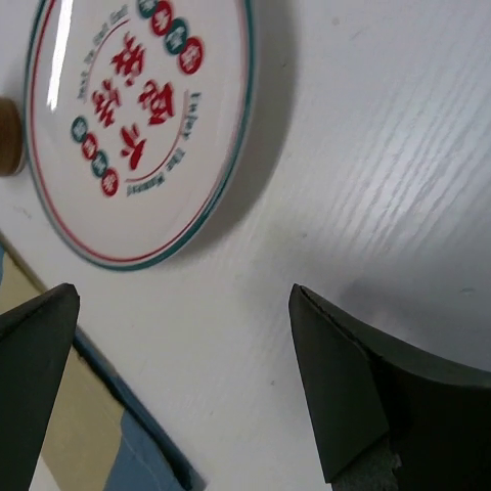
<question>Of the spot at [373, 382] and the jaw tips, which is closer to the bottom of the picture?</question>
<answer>the spot at [373, 382]</answer>
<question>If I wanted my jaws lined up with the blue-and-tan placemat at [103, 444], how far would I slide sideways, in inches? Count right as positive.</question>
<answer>-2.6</answer>
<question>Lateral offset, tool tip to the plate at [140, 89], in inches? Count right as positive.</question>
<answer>-1.2</answer>
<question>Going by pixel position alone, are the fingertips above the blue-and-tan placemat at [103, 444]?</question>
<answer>yes</answer>
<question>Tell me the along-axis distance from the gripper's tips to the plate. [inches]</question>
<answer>5.6</answer>
